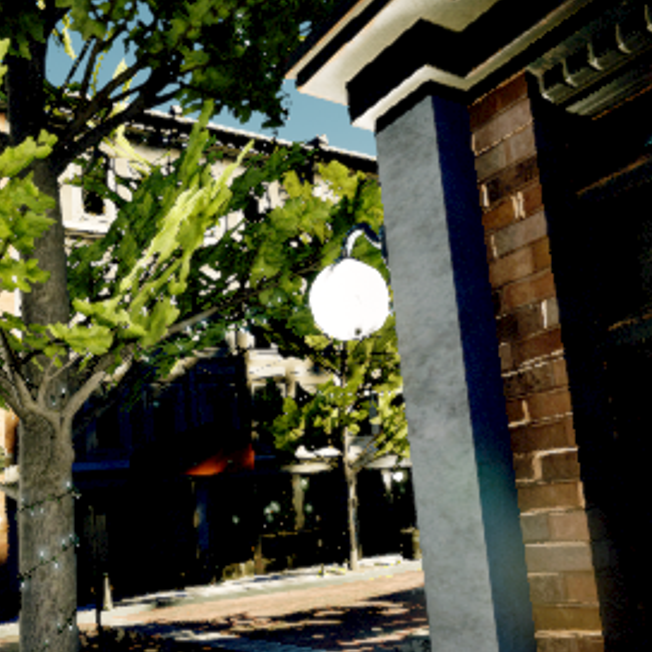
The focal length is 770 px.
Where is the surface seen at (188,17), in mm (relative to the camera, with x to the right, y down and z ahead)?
(-831, -1921, 5233)

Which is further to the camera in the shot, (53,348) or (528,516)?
(53,348)

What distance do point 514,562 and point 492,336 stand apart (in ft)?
2.27

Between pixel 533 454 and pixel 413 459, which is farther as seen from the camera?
pixel 413 459

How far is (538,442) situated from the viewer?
2192mm

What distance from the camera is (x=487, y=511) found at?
217cm

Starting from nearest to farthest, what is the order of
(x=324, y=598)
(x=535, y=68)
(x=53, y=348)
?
1. (x=535, y=68)
2. (x=53, y=348)
3. (x=324, y=598)

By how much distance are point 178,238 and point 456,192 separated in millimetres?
1818

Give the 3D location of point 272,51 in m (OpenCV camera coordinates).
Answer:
(-0.34, -1.94, 5.82)

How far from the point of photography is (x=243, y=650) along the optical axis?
36.7ft

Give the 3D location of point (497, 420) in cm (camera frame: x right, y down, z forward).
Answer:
(53, 29, 228)

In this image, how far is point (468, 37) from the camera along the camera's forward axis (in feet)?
8.12

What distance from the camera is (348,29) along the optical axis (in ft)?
8.34

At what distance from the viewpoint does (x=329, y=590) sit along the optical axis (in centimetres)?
1784

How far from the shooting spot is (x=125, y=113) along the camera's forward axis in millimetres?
5600

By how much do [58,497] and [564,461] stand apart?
373cm

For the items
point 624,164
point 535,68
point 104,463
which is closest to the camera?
point 624,164

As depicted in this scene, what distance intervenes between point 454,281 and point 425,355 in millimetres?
257

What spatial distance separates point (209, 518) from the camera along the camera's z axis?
22.7 m

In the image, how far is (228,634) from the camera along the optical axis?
515 inches

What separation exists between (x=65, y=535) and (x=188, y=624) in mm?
11157

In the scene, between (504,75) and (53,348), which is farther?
(53,348)

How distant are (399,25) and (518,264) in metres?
0.83
